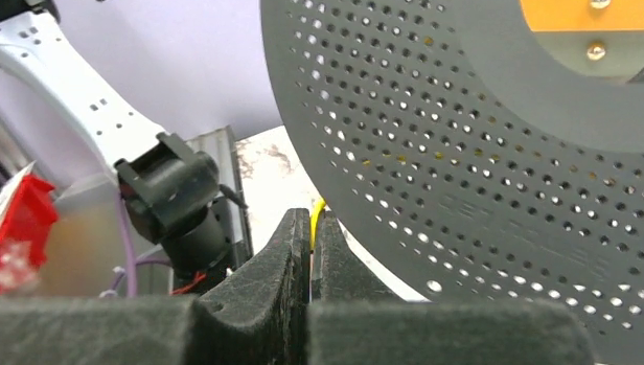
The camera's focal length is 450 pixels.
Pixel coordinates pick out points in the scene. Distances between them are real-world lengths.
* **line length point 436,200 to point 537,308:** 9.1 centimeters
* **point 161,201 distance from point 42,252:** 30.2 centimeters
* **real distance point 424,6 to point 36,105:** 68.3 centimeters
